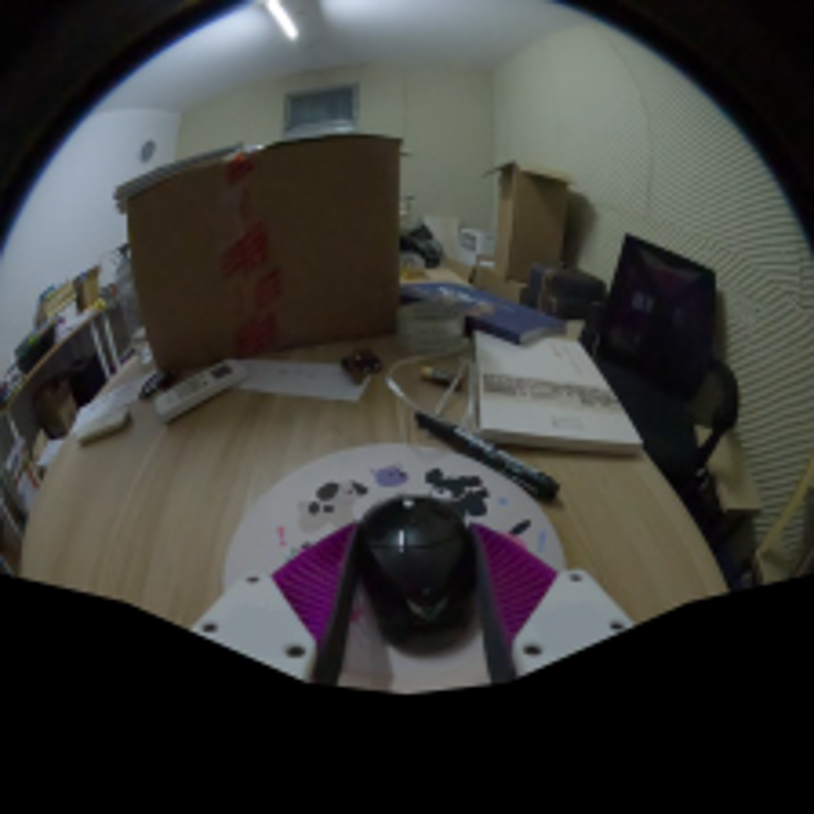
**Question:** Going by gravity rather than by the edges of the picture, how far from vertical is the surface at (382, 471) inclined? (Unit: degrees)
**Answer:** approximately 90 degrees

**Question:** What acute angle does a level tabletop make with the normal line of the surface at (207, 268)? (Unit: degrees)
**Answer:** approximately 2 degrees

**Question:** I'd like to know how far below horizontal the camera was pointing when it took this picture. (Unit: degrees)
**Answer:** approximately 35 degrees

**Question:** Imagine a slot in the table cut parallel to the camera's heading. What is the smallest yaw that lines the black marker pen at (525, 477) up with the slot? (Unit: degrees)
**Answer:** approximately 46 degrees

